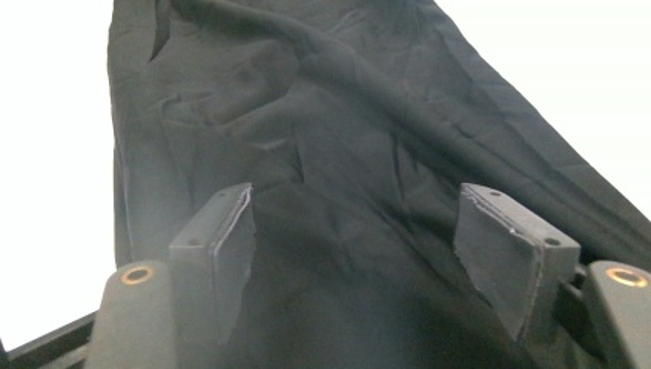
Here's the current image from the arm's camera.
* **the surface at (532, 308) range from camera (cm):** 6.9
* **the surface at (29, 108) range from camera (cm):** 21.6
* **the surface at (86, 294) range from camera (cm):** 14.7
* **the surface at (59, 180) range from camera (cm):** 18.3
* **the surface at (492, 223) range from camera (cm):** 8.2
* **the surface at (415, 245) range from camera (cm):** 15.4
